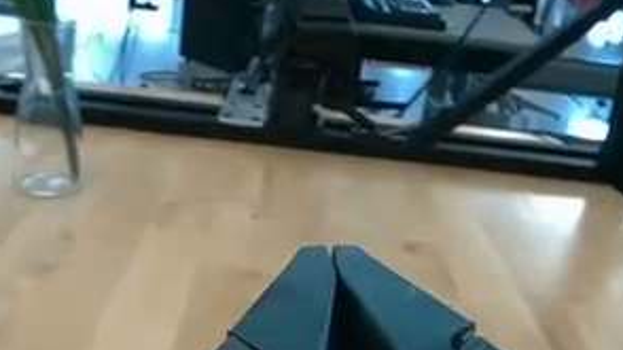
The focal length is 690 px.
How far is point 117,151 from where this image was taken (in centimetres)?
68.4

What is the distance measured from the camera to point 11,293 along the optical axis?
1.391ft

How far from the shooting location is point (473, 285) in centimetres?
52.1

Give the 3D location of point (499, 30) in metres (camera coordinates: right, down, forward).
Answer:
(0.366, -0.283, 1.373)

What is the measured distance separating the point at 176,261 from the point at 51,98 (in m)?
0.18

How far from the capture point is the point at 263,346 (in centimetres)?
7.2

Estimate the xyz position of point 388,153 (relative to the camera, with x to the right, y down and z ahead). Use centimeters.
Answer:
(8.4, -2.3, 77.2)

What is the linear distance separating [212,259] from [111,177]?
0.577ft

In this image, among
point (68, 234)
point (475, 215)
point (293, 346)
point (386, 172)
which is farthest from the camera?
point (386, 172)

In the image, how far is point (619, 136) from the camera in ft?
2.53

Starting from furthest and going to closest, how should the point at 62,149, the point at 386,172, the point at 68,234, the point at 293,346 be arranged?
1. the point at 386,172
2. the point at 62,149
3. the point at 68,234
4. the point at 293,346

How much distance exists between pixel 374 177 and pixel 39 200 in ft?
1.08

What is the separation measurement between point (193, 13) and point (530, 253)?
0.95m

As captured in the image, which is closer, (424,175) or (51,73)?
(51,73)

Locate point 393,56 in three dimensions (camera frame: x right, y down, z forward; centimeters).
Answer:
(14.7, -21.7, 127.0)

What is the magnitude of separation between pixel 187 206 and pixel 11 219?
0.468ft

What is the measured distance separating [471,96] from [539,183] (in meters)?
0.12

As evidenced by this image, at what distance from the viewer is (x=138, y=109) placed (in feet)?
2.54

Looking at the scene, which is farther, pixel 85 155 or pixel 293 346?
pixel 85 155

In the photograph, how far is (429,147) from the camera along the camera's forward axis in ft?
2.56

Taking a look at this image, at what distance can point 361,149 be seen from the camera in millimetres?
769

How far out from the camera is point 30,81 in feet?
1.80

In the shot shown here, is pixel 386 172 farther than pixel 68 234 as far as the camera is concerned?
Yes
